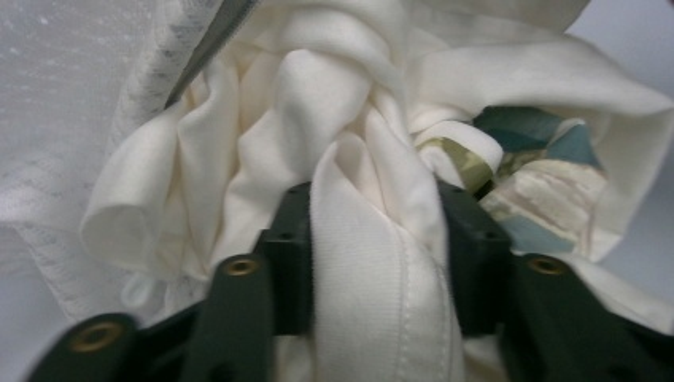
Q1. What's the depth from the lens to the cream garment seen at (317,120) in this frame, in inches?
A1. 3.5 in

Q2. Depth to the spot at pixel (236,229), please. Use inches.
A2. 4.0 in

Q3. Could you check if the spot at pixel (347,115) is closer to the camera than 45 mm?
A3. no

